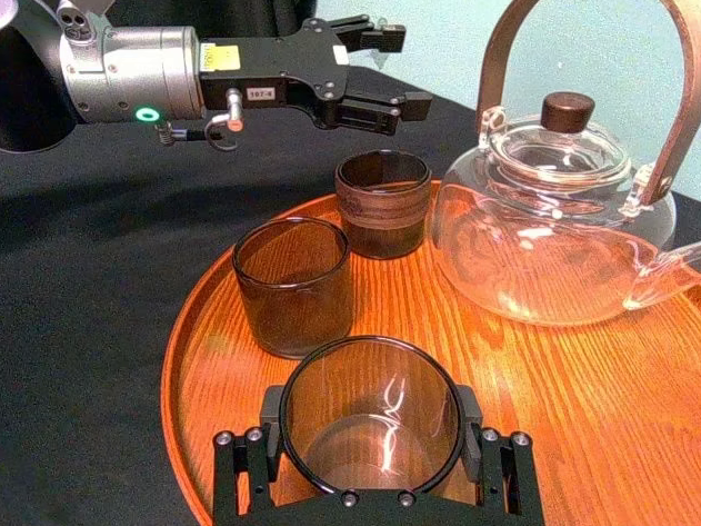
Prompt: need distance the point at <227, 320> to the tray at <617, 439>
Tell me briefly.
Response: Approximately 23.2cm.

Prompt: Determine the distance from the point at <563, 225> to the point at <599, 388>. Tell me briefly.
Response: Best guess: 9.0cm.

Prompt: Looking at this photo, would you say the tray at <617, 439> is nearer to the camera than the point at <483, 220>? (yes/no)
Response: Yes

